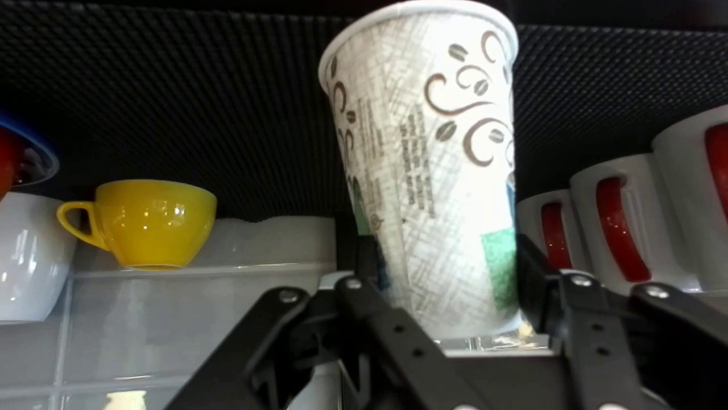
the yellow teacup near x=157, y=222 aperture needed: 7cm
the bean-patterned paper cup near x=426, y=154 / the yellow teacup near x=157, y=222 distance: 26cm
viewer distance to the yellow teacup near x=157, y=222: 32cm
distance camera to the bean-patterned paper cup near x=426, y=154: 13cm
